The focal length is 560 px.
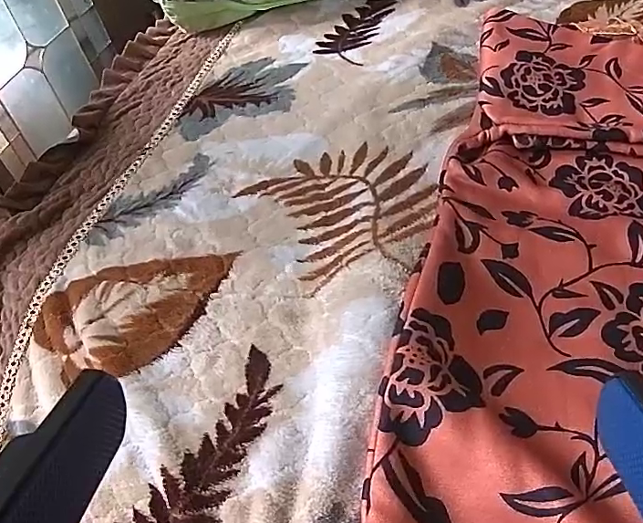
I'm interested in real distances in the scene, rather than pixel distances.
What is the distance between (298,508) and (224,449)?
0.06 metres

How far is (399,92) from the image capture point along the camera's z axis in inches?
18.93

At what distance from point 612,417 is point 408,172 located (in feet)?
1.05

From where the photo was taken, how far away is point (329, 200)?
408 millimetres

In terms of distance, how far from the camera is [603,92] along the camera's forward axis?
15.62 inches

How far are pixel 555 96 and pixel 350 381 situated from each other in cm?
28.1

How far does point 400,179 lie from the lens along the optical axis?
40.3 cm

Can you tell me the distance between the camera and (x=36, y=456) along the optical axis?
0.276ft

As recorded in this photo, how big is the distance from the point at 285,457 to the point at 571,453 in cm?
14.6

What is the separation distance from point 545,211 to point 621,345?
112 mm

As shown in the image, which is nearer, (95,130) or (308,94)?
(308,94)

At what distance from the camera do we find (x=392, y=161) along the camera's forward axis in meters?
0.42

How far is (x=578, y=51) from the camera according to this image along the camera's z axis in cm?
43.1

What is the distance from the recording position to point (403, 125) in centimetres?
45.0

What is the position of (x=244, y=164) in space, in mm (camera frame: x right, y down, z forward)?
(-65, -80, 463)

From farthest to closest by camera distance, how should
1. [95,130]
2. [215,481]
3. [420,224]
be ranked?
[95,130]
[420,224]
[215,481]

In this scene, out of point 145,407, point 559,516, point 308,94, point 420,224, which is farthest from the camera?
point 308,94

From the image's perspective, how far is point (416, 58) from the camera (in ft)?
1.66

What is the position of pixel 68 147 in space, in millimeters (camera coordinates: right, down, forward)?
(-267, -114, 537)

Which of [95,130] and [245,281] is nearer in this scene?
[245,281]

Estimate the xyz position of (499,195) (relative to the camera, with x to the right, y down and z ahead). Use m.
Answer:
(0.120, -0.043, 0.362)

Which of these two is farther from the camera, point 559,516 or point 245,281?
point 245,281

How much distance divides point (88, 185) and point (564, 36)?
470mm
